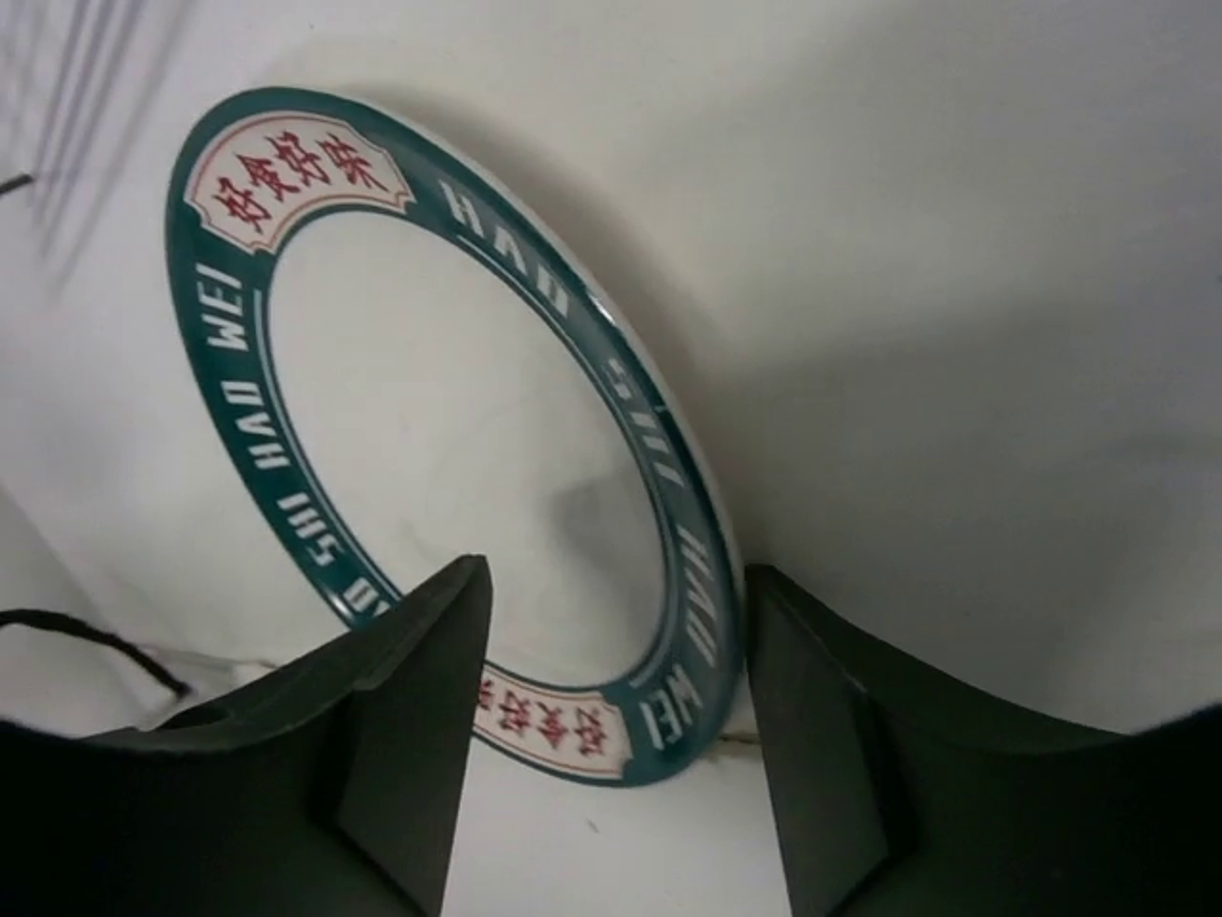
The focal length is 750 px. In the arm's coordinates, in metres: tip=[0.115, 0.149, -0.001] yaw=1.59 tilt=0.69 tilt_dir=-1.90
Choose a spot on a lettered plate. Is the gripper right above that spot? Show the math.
Lettered plate: pixel (426, 390)
Where the gripper would land: (638, 551)
Gap right in the picture ~ -0.058 m
Gap up in the picture ~ 0.019 m
Picture right, in the arm's axes = (cos(yaw), sin(yaw)) = (cos(1.59), sin(1.59)) = (-0.019, 1.000)
Picture up, in the arm's axes = (-sin(yaw), cos(yaw)) = (-1.000, -0.019)
Move = gap right * picture right + gap up * picture up = -0.058 * (-0.019, 1.000) + 0.019 * (-1.000, -0.019) = (-0.018, -0.058) m
Goal = tip + move = (0.115, 0.149) + (-0.018, -0.058) = (0.097, 0.091) m
Distance to move = sqrt((-0.018)**2 + (-0.058)**2) = 0.061 m
Lined up (within 0.02 m)? 0.061 >= 0.02, so no
